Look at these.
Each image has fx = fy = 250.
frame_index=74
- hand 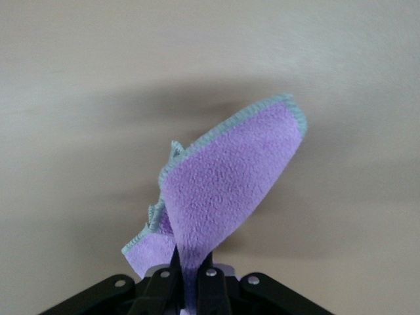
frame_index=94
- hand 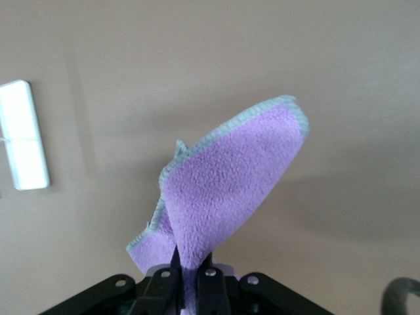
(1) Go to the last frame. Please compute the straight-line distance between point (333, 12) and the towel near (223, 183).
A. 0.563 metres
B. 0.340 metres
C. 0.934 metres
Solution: B. 0.340 metres
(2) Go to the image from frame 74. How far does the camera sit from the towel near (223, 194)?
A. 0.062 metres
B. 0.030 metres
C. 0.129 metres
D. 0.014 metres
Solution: C. 0.129 metres
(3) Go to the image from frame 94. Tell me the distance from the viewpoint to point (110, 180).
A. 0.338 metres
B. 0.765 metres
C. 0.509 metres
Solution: C. 0.509 metres
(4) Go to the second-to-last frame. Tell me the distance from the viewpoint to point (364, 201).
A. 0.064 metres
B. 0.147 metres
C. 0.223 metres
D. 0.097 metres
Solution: C. 0.223 metres
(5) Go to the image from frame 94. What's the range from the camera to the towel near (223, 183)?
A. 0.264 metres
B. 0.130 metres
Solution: B. 0.130 metres
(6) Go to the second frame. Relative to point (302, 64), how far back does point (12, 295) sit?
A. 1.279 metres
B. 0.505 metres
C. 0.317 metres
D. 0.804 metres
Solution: C. 0.317 metres
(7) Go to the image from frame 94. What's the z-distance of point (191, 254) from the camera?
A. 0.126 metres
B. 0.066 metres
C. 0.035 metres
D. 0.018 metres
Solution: A. 0.126 metres
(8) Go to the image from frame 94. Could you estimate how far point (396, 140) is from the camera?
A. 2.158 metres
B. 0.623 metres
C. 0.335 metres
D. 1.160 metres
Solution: C. 0.335 metres
